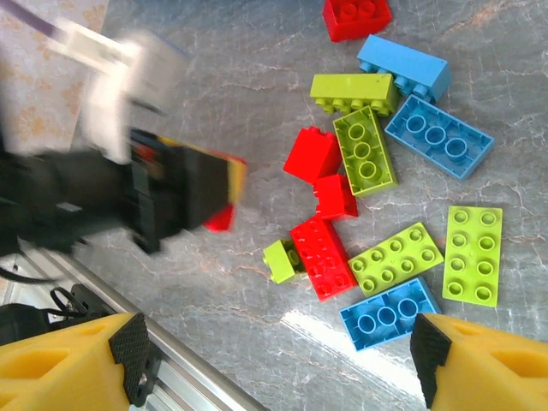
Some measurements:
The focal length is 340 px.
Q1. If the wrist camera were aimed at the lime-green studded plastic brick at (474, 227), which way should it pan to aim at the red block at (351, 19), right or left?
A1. Left

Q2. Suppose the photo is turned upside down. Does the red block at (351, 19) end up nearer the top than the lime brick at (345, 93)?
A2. No

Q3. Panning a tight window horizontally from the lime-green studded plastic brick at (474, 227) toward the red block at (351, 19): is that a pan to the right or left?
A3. Left

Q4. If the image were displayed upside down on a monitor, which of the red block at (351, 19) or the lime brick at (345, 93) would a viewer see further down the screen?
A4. The red block

